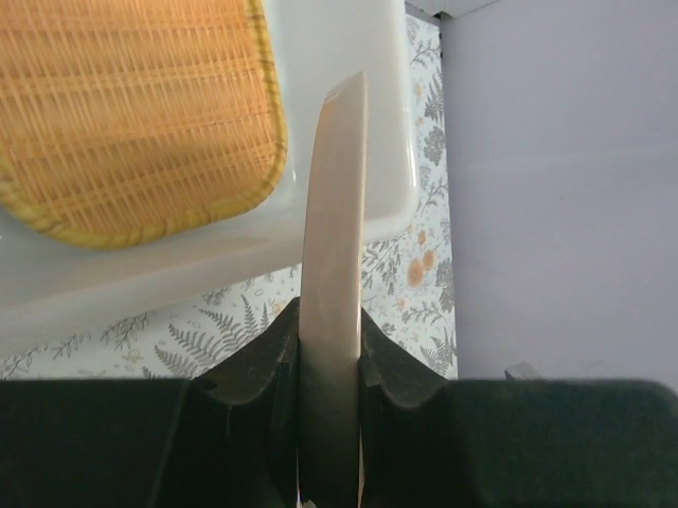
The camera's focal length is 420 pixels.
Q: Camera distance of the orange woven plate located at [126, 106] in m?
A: Roughly 0.241 m from the viewpoint.
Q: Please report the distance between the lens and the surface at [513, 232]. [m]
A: Depth: 0.648 m.
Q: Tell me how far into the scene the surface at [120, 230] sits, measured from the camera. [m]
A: Maybe 0.244 m.
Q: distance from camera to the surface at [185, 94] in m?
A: I'd estimate 0.267 m.
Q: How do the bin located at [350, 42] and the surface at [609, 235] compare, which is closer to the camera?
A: It's the bin located at [350, 42].
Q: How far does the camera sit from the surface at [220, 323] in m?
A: It's roughly 0.369 m from the lens.
